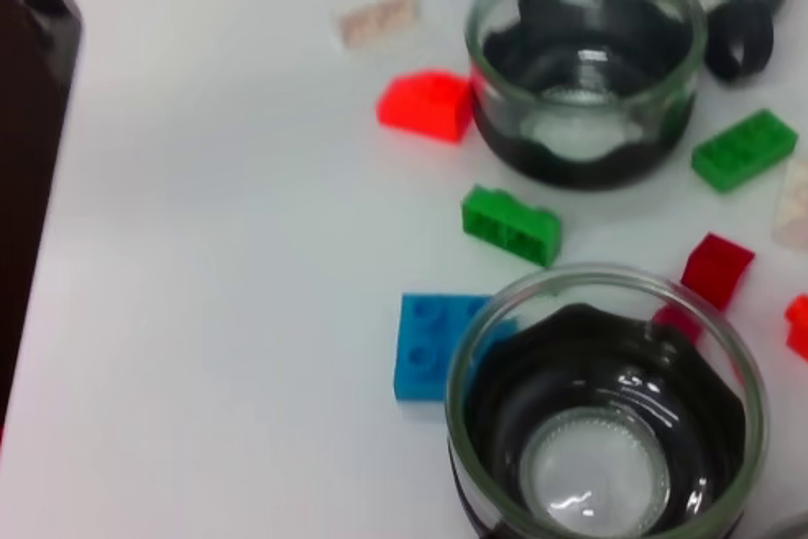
To slide the cup toward the centre of the photo, which side of it should I push, right or left?
Right

Looking through the back of a transparency of this image, is the red block at (x=427, y=104) on the right or left of the green block at (x=759, y=142)?
Right

Reading this image like a line of Arabic text, which would you reach first, the red block at (x=427, y=104) or the green block at (x=759, y=142)?
The green block

Is the horizontal gap from the cup to the right edge bigger than half the image width?
No

